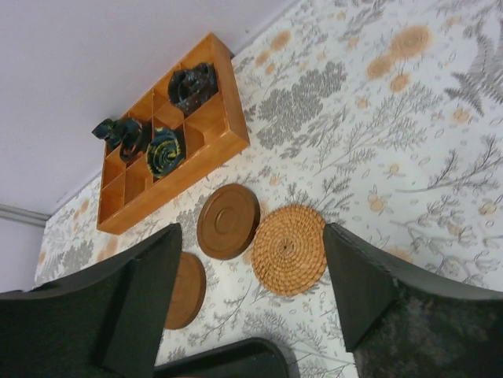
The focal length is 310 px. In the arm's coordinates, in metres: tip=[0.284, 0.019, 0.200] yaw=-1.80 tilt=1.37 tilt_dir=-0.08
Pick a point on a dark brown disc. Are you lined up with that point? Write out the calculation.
Dark brown disc: pixel (229, 216)
Spot straight below the gripper: (381, 283)
Gap right in the image ≈ -0.187 m
Gap up in the image ≈ 0.109 m
Image right, in the arm's axes = (cos(yaw), sin(yaw)) = (cos(-1.80), sin(-1.80)) = (-0.227, -0.974)
Image up, in the arm's axes = (-sin(yaw), cos(yaw)) = (0.974, -0.227)
Move = gap right * image right + gap up * image up = -0.187 * (-0.227, -0.974) + 0.109 * (0.974, -0.227) = (0.149, 0.157) m
Goal = tip + move = (0.284, 0.019) + (0.149, 0.157) = (0.433, 0.176) m
Length of the move = sqrt(0.149^2 + 0.157^2) = 0.216 m
Lined up (within 0.02 m)? 0.216 >= 0.02, so no
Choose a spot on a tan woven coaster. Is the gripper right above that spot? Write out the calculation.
Tan woven coaster: pixel (288, 260)
Spot straight below the gripper: (381, 283)
Gap right in the image ≈ -0.097 m
Gap up in the image ≈ 0.036 m
Image right, in the arm's axes = (cos(yaw), sin(yaw)) = (cos(-1.80), sin(-1.80)) = (-0.227, -0.974)
Image up, in the arm's axes = (-sin(yaw), cos(yaw)) = (0.974, -0.227)
Move = gap right * image right + gap up * image up = -0.097 * (-0.227, -0.974) + 0.036 * (0.974, -0.227) = (0.057, 0.086) m
Goal = tip + move = (0.284, 0.019) + (0.057, 0.086) = (0.341, 0.105) m
Length of the move = sqrt(0.057^2 + 0.086^2) = 0.103 m
Lined up (within 0.02 m)? 0.103 >= 0.02, so no
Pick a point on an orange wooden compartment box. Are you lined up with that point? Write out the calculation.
Orange wooden compartment box: pixel (217, 122)
Spot straight below the gripper: (381, 283)
Gap right in the image ≈ -0.219 m
Gap up in the image ≈ 0.287 m
Image right, in the arm's axes = (cos(yaw), sin(yaw)) = (cos(-1.80), sin(-1.80)) = (-0.227, -0.974)
Image up, in the arm's axes = (-sin(yaw), cos(yaw)) = (0.974, -0.227)
Move = gap right * image right + gap up * image up = -0.219 * (-0.227, -0.974) + 0.287 * (0.974, -0.227) = (0.329, 0.148) m
Goal = tip + move = (0.284, 0.019) + (0.329, 0.148) = (0.613, 0.167) m
Length of the move = sqrt(0.329^2 + 0.148^2) = 0.361 m
Lined up (within 0.02 m)? 0.361 >= 0.02, so no
